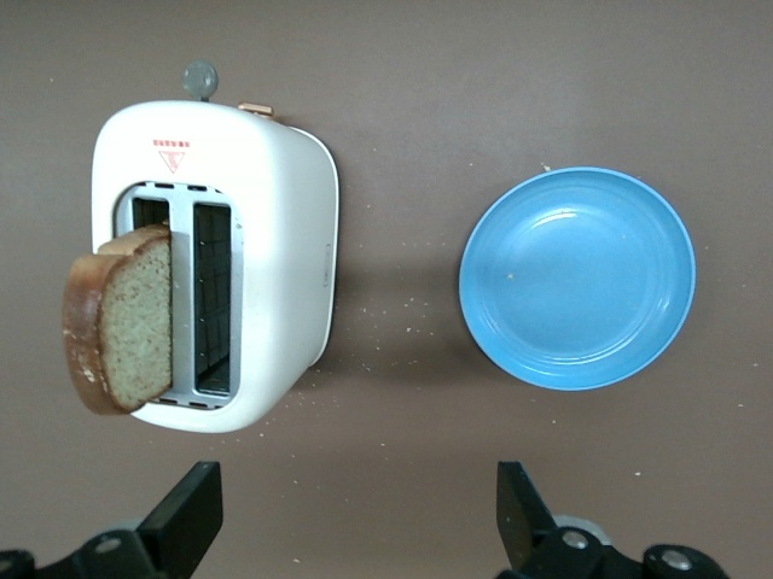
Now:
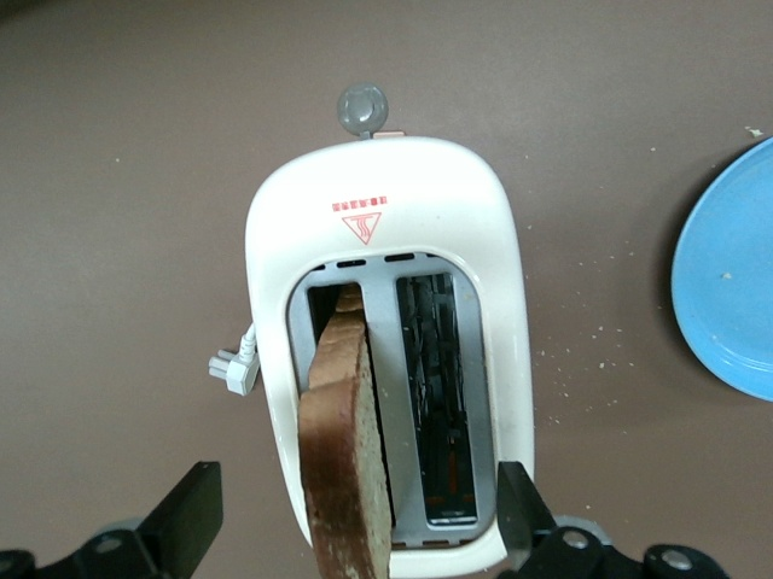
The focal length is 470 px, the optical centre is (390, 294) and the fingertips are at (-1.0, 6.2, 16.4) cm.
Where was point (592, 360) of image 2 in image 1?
[402, 324]
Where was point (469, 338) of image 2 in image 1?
[238, 256]
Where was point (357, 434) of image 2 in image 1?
[117, 289]
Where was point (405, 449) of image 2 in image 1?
[184, 329]
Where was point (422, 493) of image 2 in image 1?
[193, 366]
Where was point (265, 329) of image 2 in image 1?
[97, 221]
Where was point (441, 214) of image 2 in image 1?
[226, 163]
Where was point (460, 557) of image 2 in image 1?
[211, 416]
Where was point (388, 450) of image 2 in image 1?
[174, 330]
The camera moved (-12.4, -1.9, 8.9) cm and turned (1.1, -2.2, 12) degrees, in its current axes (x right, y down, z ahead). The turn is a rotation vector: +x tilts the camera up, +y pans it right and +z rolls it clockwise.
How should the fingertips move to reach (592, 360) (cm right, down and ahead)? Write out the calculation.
Same point in image 1: (402, 324)
Lens distortion: small
With the camera's turn undone = (402, 324) rotated by (-1.1, 2.2, -12) degrees = (427, 328)
Shift in x = 427 - 592 = -165 px
Pixels from centre = 427 - 390 = 37 px
Depth = (focal length × move right - pixels from centre × move ahead) / shift = (470 × (-12.4) - 37 × 8.9) / (-165) = (-5828 - 329.3) / (-165) = -6157.3 / (-165) = 37.3 cm
Right of the camera = (x - centre x) × depth / focal length = (592 - 390) × 37.3 / 470 = 16.0 cm
Down from the camera = (y - centre y) × depth / focal length = (360 - 294) × 37.3 / 470 = 5.2 cm
From the fingertips = (right, down, depth) - fingertips = (16.0, 5.2, 37.3) - (-1.0, 6.2, 16.4) = (17.0, -1.0, 20.9) cm
Would closing now pinch that exact spot? no
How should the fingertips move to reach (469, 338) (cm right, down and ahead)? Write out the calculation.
Same point in image 1: (238, 256)
Lens distortion: small
With the camera's turn undone = (238, 256) rotated by (-1.1, 2.2, -12) degrees = (254, 296)
Shift in x = 254 - 469 = -215 px
Pixels from centre = 254 - 390 = -136 px
Depth = (focal length × move right - pixels from centre × move ahead) / shift = (470 × (-12.4) - (-136) × 8.9) / (-215) = (-5828 - (-1210.4)) / (-215) = -4617.6 / (-215) = 21.5 cm
Right of the camera = (x - centre x) × depth / focal length = (469 - 390) × 21.5 / 470 = 3.6 cm
Down from the camera = (y - centre y) × depth / focal length = (338 - 294) × 21.5 / 470 = 2.0 cm
From the fingertips = (right, down, depth) - fingertips = (3.6, 2.0, 21.5) - (-1.0, 6.2, 16.4) = (4.6, -4.2, 5.1) cm
Would closing now pinch that exact spot? no
